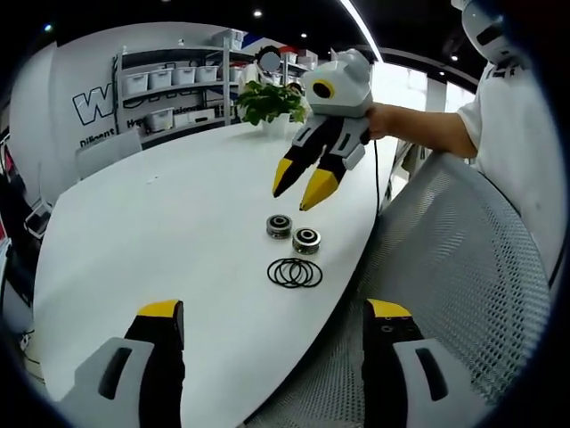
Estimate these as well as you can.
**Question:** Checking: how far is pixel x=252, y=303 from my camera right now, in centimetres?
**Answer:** 20.3 centimetres

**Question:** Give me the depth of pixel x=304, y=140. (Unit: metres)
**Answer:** 0.221 metres

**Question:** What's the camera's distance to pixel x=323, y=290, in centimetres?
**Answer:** 21.9 centimetres

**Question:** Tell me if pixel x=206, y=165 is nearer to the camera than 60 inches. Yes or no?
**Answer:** Yes

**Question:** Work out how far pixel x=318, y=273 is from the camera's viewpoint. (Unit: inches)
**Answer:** 9.5 inches

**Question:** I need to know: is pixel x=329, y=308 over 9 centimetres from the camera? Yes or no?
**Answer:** Yes

